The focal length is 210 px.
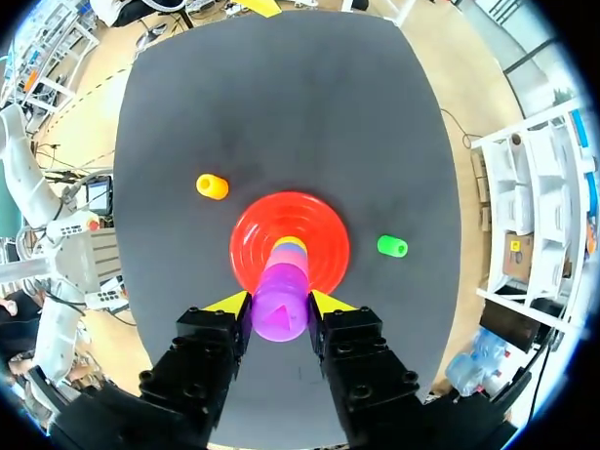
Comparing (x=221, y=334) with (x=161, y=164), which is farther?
(x=161, y=164)

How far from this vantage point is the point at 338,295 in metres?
0.312

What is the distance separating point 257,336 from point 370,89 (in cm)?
47.6

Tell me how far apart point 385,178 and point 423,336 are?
32.9cm

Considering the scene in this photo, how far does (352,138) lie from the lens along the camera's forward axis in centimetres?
30.2

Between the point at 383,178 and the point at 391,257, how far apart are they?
0.129 metres

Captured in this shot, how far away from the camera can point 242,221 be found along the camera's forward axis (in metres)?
0.278

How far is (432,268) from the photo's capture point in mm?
319

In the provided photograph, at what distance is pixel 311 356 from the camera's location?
31.4cm

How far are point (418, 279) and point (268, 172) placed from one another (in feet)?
1.031

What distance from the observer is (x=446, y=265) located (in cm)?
32.1

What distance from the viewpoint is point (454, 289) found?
0.325 meters

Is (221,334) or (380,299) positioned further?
(380,299)

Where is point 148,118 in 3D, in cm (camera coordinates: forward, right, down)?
(28.0, -29.0, -20.6)

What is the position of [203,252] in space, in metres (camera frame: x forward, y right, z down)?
(0.297, -0.150, 0.044)

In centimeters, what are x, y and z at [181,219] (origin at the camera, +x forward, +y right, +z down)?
(29.3, -18.9, -0.8)

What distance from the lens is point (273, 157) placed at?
29.7 cm

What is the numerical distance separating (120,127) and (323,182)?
43.9 centimetres

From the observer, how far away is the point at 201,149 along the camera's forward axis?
11.41 inches

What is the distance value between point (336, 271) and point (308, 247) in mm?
54
